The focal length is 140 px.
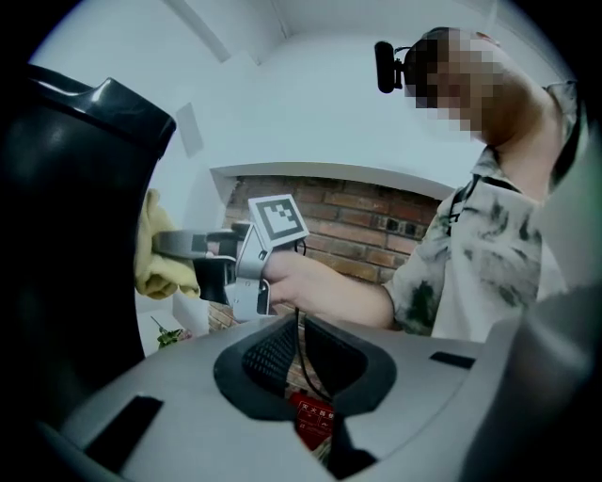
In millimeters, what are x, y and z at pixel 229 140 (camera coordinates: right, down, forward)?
(-296, -417, 486)

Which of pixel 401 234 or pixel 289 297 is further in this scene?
pixel 401 234

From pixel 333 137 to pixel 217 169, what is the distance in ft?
1.675

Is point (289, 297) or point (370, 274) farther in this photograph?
point (370, 274)

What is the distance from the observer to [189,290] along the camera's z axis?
141 millimetres

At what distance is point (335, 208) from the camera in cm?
50.5

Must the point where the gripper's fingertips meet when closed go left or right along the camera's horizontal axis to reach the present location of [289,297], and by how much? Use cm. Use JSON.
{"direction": "left", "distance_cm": 2.3}

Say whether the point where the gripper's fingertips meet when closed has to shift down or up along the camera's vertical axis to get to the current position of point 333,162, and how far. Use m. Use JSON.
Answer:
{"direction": "up", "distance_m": 0.273}

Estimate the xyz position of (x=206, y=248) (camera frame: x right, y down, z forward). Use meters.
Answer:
(-0.104, 0.009, 0.140)

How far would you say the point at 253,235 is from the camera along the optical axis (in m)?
0.153

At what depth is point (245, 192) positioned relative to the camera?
652 millimetres

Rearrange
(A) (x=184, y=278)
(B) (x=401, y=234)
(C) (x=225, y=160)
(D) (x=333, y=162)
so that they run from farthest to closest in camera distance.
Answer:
(C) (x=225, y=160)
(B) (x=401, y=234)
(D) (x=333, y=162)
(A) (x=184, y=278)

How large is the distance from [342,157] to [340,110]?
0.188 meters

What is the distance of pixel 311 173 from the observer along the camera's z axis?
455 mm

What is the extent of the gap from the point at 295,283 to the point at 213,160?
66.2cm

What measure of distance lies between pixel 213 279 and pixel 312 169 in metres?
0.413

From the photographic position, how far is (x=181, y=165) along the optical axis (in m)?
0.529

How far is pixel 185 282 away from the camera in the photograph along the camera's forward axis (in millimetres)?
133

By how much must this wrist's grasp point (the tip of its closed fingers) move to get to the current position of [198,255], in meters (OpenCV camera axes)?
(-0.120, -0.036, 0.026)

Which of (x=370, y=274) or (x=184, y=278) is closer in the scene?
(x=184, y=278)

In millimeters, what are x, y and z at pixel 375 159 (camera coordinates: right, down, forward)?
(206, -222, 333)

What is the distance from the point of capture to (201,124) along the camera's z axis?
44.5 centimetres

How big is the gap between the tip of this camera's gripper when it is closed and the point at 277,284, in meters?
0.076

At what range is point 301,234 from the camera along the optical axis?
0.600 ft

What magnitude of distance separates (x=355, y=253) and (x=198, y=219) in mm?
676

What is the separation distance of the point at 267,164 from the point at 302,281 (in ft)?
1.405

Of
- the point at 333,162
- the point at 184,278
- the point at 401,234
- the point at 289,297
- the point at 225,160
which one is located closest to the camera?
the point at 184,278
